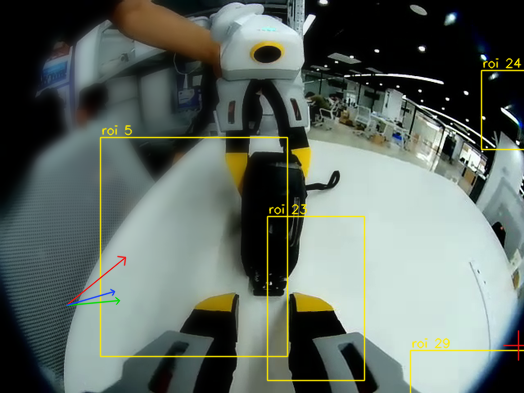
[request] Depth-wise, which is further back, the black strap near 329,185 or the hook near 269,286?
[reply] The black strap
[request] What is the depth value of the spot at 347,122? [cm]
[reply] 344.0 centimetres
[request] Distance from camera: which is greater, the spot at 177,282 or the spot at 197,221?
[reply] The spot at 197,221
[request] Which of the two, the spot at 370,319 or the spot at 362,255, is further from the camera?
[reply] The spot at 362,255
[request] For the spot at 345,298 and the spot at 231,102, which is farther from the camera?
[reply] The spot at 231,102
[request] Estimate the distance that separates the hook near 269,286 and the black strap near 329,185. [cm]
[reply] 19.1 centimetres
